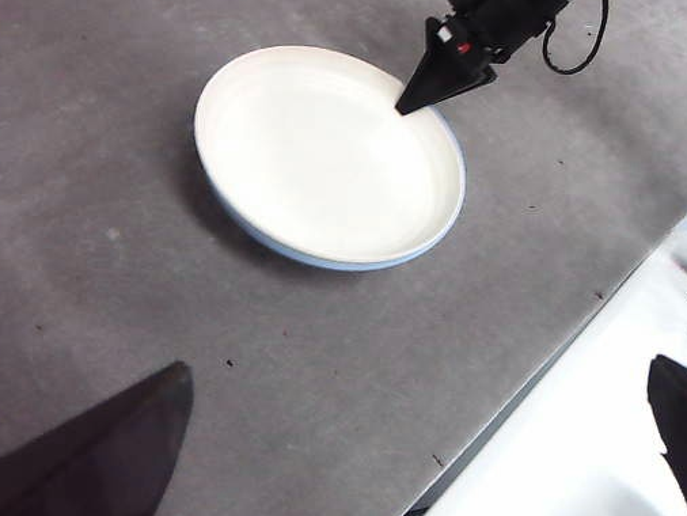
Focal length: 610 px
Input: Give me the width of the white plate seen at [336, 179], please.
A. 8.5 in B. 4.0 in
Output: A. 8.5 in
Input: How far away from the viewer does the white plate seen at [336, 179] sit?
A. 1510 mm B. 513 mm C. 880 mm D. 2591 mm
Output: B. 513 mm
